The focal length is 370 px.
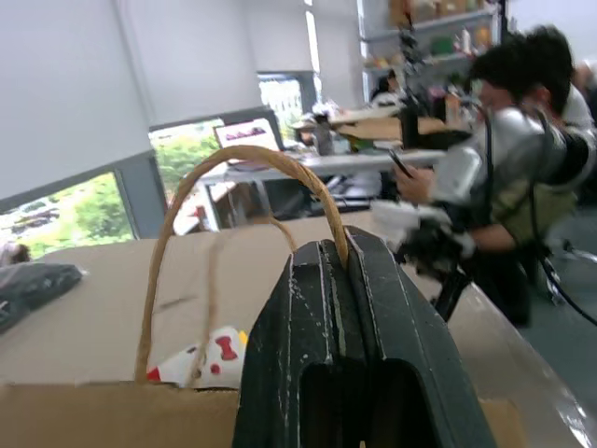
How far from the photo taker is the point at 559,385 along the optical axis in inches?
11.19

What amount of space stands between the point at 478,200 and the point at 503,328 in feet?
0.448

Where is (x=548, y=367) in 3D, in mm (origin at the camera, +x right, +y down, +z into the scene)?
(209, 121, 302)

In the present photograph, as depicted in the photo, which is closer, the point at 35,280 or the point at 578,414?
the point at 578,414

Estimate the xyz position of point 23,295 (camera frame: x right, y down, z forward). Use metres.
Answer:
(-0.386, 0.101, 0.506)

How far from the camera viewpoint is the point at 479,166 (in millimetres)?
303

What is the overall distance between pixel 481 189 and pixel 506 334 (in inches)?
5.71

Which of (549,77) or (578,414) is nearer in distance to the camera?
(578,414)

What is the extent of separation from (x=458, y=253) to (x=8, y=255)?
3.523 ft

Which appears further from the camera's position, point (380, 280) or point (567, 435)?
point (567, 435)

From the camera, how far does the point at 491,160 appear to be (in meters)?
0.306

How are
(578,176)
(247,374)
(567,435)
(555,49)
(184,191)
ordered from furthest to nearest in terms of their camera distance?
(555,49), (578,176), (567,435), (184,191), (247,374)

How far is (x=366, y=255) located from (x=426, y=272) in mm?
270

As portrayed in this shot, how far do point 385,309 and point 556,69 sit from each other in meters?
1.027

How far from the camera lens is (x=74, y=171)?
1019 millimetres

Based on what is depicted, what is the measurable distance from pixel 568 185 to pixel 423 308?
1.167 feet

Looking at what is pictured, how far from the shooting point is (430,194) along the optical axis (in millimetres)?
323

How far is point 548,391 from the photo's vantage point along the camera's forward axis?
0.280m

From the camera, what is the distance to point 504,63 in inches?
33.93

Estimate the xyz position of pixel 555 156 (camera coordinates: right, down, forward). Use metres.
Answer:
(0.224, -0.059, 0.315)

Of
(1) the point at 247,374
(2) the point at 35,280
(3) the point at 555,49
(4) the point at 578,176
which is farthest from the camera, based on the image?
(3) the point at 555,49

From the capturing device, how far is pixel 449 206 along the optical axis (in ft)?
1.006

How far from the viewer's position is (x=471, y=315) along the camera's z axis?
1.222ft
